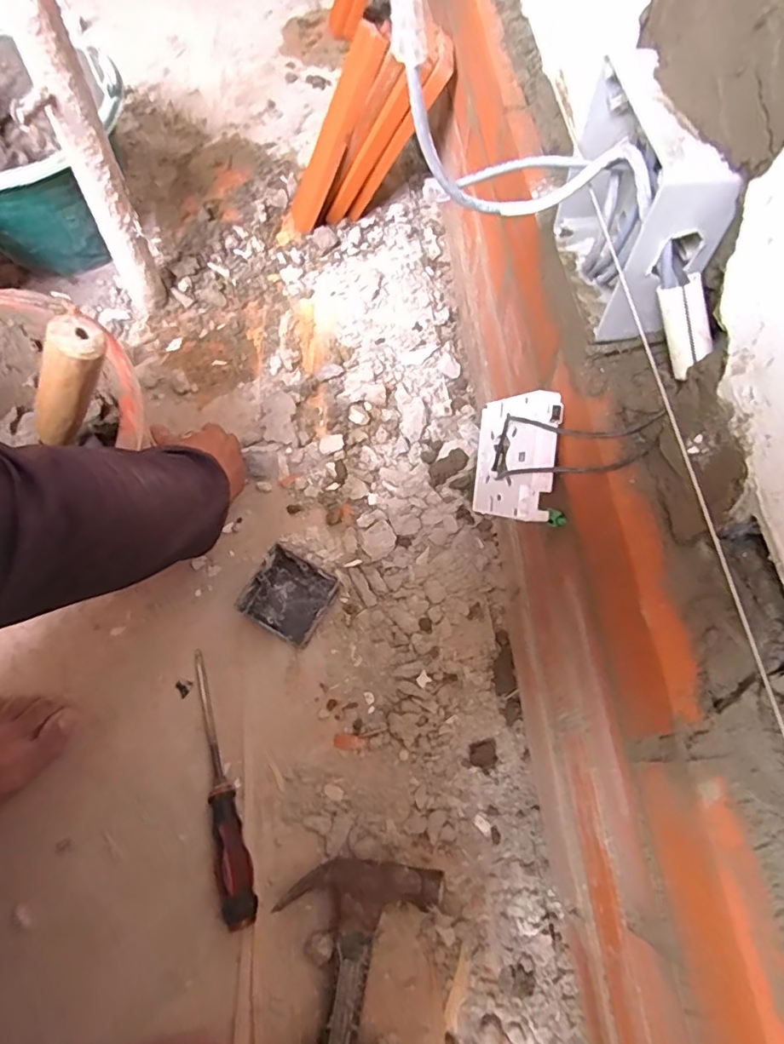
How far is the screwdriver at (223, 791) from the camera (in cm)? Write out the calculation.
Edges: (196, 652), (243, 929)
True size across the view ~ 24.3 cm
Apparent size = sqrt((243 - 196)**2 + (929 - 652)**2) = 281 px
Focal length ~ 540 px
Depth = focal length * true size / apparent size = 540 * 24.3 / 281 = 46.7 cm
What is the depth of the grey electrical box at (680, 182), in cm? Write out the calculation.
Edges: (664, 108), (597, 343)
True size across the view ~ 13.3 cm
Apparent size = sqrt((664 - 597)**2 + (343 - 108)**2) = 244 px
Depth = focal length * true size / apparent size = 540 * 13.3 / 244 = 29.4 cm
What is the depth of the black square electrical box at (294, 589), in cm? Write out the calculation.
Edges: (308, 560), (266, 630)
True size across the view ~ 8.0 cm
Apparent size = sqrt((308 - 266)**2 + (630 - 560)**2) = 82 px
Depth = focal length * true size / apparent size = 540 * 8.0 / 82 = 52.7 cm
